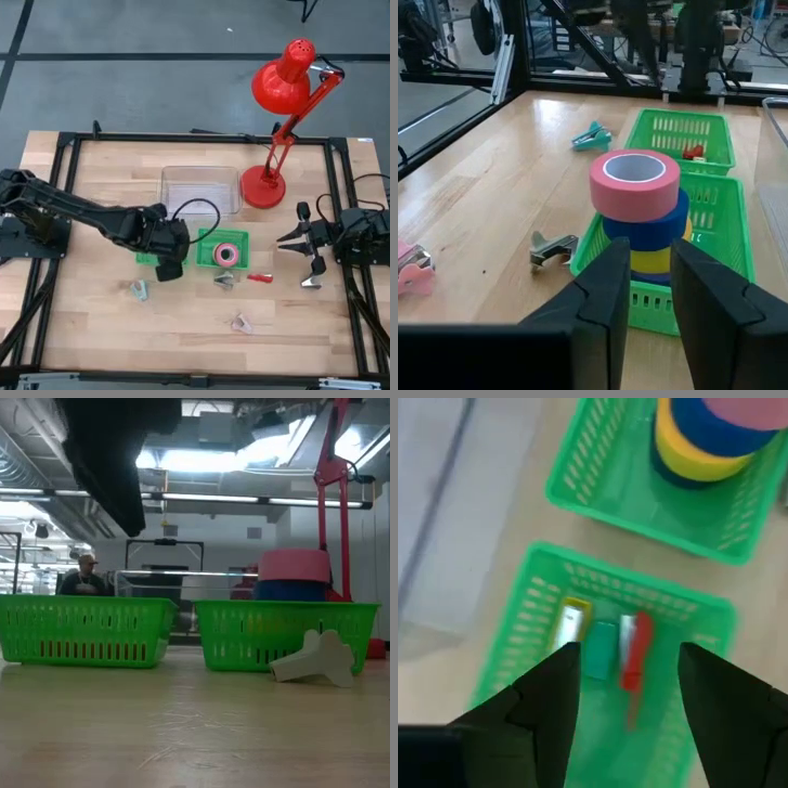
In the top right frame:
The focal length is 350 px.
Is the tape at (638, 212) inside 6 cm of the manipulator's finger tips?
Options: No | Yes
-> No
